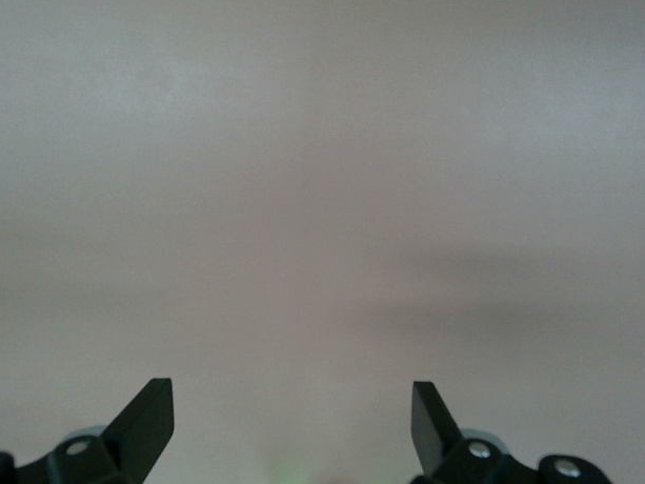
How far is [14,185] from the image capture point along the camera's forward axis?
1.804ft

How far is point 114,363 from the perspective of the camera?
0.606m

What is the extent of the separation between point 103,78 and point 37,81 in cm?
8.6

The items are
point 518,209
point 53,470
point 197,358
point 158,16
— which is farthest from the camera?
point 197,358

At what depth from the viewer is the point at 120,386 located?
614 millimetres

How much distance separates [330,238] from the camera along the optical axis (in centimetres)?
56.7

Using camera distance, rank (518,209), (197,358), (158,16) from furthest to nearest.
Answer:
(197,358) > (518,209) > (158,16)

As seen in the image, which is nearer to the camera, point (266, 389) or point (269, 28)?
point (269, 28)

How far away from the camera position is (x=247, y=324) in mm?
593

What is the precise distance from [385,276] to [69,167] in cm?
45.6

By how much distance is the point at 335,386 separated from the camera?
614 millimetres

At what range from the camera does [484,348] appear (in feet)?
1.971

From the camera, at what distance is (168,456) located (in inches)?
25.21

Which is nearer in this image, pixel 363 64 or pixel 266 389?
pixel 363 64

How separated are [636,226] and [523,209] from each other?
0.162 metres

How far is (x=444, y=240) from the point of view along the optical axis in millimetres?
568

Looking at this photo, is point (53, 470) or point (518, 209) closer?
point (53, 470)

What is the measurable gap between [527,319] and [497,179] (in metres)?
0.212

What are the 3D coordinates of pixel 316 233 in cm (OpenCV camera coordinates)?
(-0.9, -1.2, 56.5)

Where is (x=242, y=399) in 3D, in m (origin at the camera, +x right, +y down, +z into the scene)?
(-0.122, 0.240, 0.619)

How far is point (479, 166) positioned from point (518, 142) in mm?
60

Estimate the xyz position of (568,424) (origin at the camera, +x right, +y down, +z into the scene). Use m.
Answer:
(0.382, 0.283, 0.624)

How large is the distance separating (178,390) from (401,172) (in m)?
0.461
